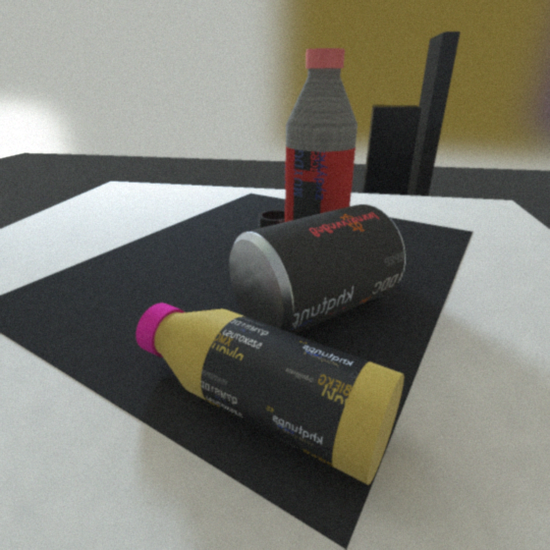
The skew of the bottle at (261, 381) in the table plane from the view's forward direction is 58 degrees.
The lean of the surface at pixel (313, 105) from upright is 26 degrees.
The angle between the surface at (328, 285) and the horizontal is 76 degrees.
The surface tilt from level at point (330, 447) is 84 degrees.
